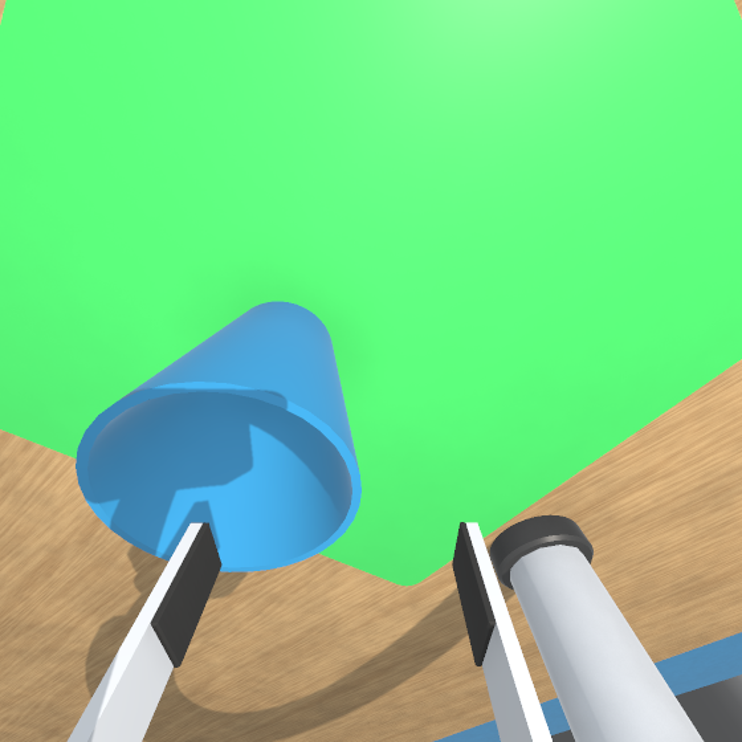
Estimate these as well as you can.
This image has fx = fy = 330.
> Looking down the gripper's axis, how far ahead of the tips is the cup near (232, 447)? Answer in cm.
~5.9 cm.
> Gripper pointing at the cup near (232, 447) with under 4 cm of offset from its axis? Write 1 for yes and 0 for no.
0
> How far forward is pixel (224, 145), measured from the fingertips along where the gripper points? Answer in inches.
~4.3 in.
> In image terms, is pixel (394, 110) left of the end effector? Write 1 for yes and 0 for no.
0
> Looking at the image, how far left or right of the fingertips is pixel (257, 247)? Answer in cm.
Left: 4.7 cm.
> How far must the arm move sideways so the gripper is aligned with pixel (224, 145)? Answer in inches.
Left: 2.1 in.
